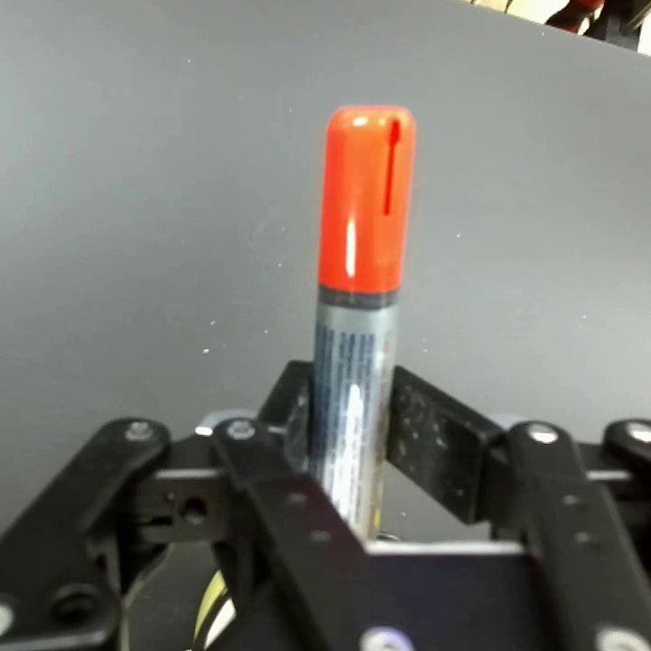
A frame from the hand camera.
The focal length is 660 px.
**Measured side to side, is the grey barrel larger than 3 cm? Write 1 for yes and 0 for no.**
0

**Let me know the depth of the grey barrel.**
Approximately 14.7 cm.

